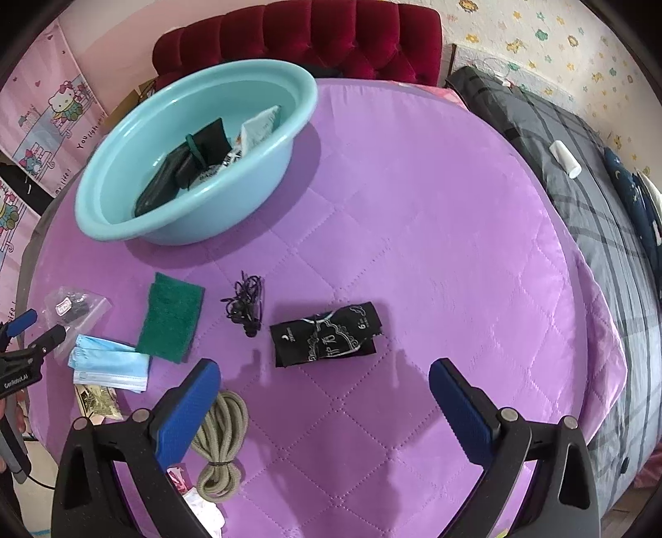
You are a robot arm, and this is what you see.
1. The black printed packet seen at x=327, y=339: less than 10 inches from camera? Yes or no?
Yes.
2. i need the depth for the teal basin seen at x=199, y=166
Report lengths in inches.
Approximately 9.8 inches.
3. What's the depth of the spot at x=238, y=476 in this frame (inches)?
Approximately 5.7 inches.
